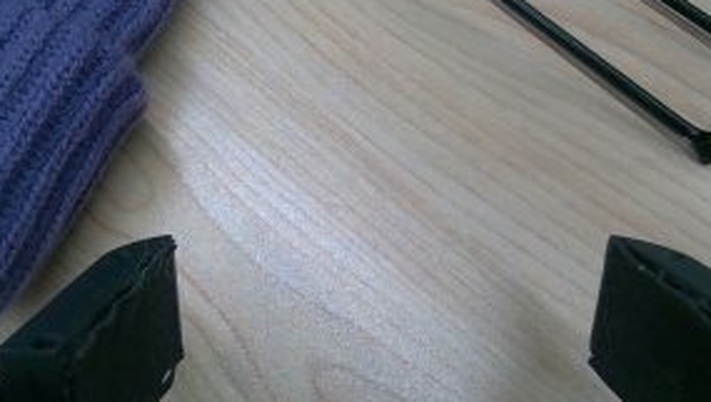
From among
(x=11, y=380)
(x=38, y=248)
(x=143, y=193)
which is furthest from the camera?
(x=143, y=193)

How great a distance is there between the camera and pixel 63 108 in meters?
0.104

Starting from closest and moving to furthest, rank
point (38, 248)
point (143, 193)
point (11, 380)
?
point (11, 380)
point (38, 248)
point (143, 193)

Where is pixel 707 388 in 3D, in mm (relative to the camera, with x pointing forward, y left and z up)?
(69, -45, -24)

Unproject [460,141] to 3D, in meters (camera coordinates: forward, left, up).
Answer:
(0.134, -0.026, 0.014)

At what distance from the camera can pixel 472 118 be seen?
0.137 m

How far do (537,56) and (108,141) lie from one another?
4.27 inches

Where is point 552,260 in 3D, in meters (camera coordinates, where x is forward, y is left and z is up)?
(0.122, -0.044, -0.014)

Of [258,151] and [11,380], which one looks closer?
[11,380]

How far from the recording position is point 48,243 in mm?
105

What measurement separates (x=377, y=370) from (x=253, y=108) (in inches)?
2.76

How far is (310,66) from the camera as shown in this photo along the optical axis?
142 millimetres

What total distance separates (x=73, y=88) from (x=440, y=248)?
0.083 meters

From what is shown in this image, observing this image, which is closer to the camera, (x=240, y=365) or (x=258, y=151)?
(x=240, y=365)

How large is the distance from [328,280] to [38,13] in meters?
0.080

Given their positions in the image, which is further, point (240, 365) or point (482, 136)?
point (482, 136)

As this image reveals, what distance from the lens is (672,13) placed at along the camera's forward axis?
15.3cm

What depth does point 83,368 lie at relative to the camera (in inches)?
2.38

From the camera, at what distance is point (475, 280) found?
119mm

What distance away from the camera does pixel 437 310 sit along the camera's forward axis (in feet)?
0.381

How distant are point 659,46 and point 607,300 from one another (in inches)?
3.59

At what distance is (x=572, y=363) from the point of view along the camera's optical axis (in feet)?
0.369
